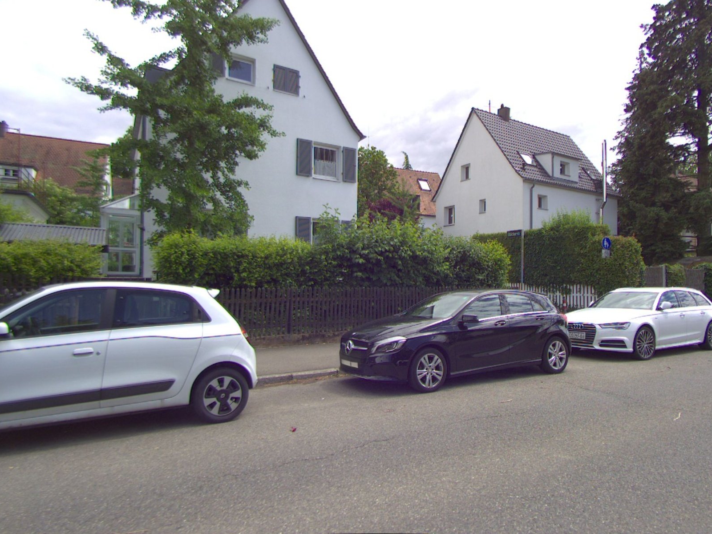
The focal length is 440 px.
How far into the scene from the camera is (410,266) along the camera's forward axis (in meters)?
11.5

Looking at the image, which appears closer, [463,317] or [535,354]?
[463,317]

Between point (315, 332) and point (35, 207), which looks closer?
point (315, 332)

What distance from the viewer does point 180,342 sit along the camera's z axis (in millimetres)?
4845

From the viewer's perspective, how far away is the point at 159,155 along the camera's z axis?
12.3 meters

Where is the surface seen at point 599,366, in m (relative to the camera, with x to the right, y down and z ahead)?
(4.37, 1.72, 7.59)

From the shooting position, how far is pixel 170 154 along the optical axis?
12.5 meters

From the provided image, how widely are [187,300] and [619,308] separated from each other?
8559mm

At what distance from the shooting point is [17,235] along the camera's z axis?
865cm

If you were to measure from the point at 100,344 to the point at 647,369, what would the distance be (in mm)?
8100

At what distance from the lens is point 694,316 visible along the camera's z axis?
975cm

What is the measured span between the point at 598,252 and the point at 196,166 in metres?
13.2

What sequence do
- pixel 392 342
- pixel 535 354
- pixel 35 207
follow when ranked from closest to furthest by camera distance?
pixel 392 342 < pixel 535 354 < pixel 35 207

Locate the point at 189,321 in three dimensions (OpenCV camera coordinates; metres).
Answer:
(-1.84, 0.59, 4.97)

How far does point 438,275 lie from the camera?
1212 centimetres

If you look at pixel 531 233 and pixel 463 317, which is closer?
pixel 463 317

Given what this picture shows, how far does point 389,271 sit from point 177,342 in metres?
7.01

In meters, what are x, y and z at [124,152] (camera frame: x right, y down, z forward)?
(-6.29, -3.01, 12.39)

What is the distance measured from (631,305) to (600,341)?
4.22 feet

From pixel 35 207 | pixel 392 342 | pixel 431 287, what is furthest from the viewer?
pixel 35 207

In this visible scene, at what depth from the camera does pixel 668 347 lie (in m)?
9.86

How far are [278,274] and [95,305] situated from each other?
5576 millimetres

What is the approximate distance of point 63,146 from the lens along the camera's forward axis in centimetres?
3567
